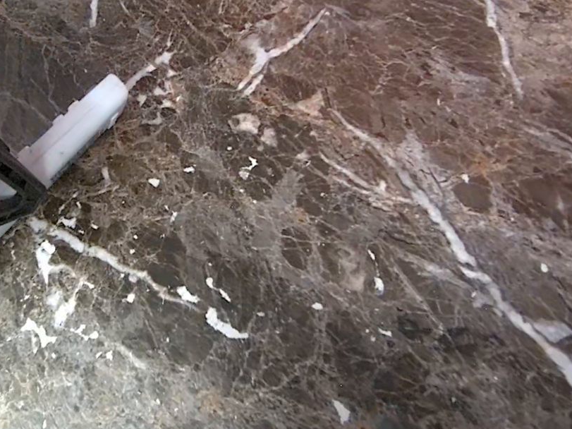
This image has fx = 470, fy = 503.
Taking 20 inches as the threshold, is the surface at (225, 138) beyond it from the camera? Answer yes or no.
no
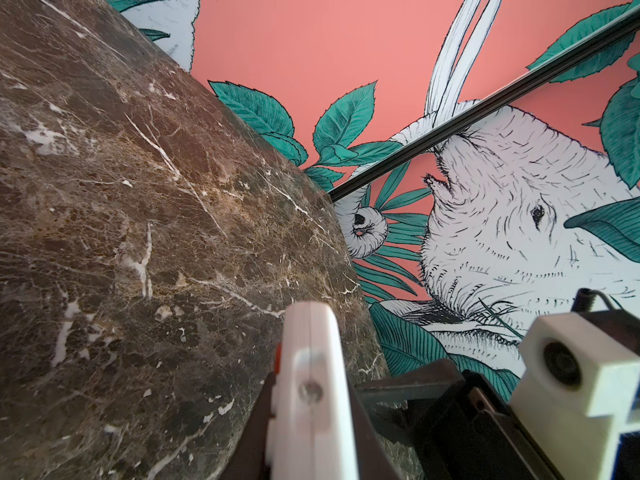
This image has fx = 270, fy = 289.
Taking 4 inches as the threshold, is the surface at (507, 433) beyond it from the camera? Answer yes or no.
yes
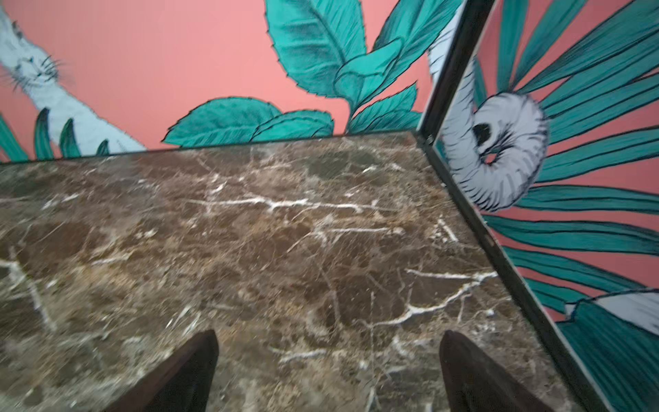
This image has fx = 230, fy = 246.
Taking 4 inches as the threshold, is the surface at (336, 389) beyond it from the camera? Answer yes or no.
yes
